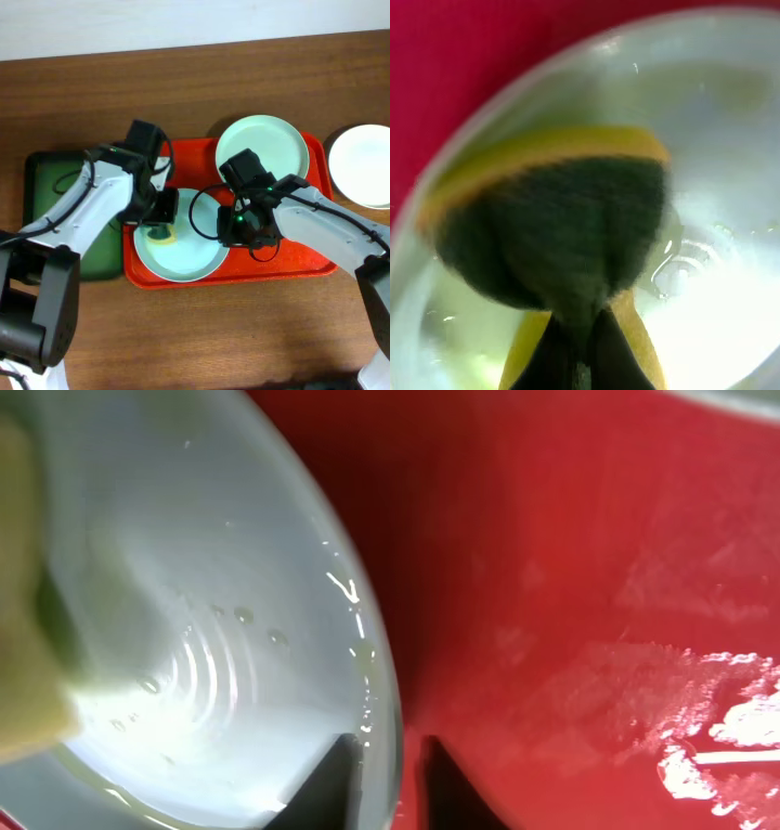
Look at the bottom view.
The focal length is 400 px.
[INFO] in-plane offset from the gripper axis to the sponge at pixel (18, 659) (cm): 11.2 to the left; 0.7 up
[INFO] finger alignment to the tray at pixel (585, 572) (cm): 4.2 to the right; 4.4 up
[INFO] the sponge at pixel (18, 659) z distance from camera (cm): 12.0
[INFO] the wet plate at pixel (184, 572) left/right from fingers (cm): 5.6 to the left
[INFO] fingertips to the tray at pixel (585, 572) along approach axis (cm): 0.6
